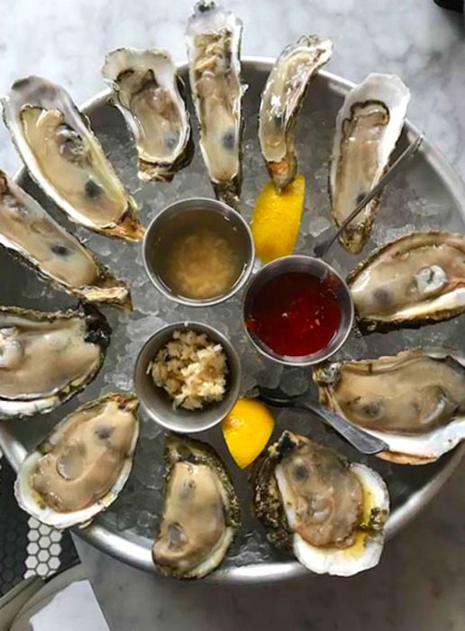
Determine the physical width of the lemon wedge at <278, 219>. Answer in mm. Leave out the unit.
=> 27
How long is the oyster at <364, 151>, measured along its longest visible side, in mm? Leave out the unit.
=> 99
Determine the physical width of the sauce cup at <317, 273>. Answer in mm. Leave out the unit.
=> 60
What is the longest measurement of the lemon wedge at <278, 219>, in mm? Leave out the unit.
=> 53
